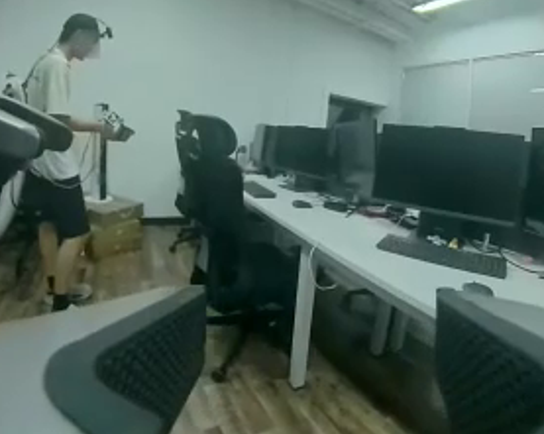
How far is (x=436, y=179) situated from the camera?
0.977 m

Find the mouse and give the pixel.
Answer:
(476,285)

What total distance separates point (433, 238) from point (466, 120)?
3028 mm

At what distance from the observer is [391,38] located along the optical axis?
3.634m

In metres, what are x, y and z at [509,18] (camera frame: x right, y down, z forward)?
(2.812, -2.245, 2.296)

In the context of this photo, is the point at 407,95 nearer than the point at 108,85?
No

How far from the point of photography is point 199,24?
2741 mm

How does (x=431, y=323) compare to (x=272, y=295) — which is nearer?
(x=431, y=323)

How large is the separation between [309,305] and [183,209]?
163.0 centimetres

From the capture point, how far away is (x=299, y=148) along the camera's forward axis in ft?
6.515

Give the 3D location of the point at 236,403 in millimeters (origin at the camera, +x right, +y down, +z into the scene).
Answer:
(-162, 784, 1212)

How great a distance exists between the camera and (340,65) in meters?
3.551

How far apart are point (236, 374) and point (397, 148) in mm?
1233

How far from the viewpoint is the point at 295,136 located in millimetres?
1999

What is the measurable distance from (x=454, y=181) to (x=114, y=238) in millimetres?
2444

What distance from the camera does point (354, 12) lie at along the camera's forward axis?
3166 millimetres

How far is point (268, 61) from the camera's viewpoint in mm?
3157

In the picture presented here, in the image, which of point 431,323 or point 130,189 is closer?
point 431,323
